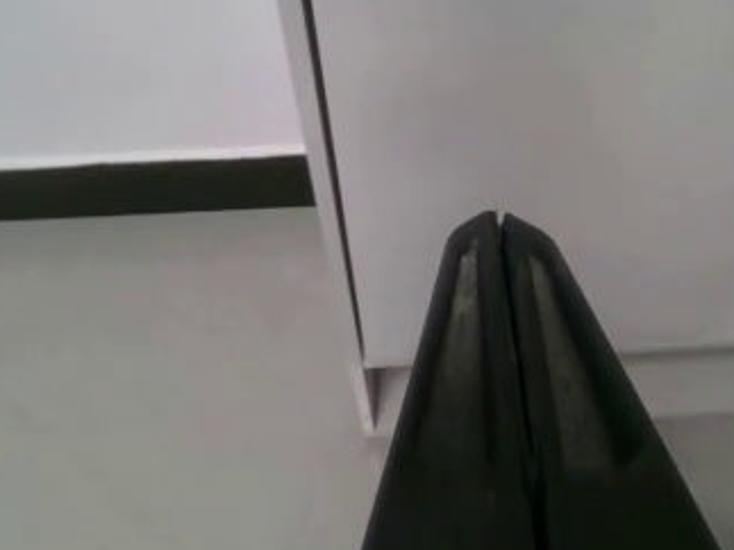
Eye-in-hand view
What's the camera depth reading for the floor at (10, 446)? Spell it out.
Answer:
Five hundred seventy millimetres
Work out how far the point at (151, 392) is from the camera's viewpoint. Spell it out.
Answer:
Five hundred eighty-five millimetres
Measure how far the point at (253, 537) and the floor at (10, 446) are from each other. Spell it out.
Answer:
One hundred ninety-six millimetres
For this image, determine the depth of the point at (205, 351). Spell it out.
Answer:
Six hundred millimetres
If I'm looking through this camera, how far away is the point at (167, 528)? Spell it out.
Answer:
Five hundred thirty millimetres
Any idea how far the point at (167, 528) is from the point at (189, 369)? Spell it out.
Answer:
One hundred twenty millimetres
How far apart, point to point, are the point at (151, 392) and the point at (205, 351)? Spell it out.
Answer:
Fifty millimetres
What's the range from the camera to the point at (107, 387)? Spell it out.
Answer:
Five hundred eighty-nine millimetres
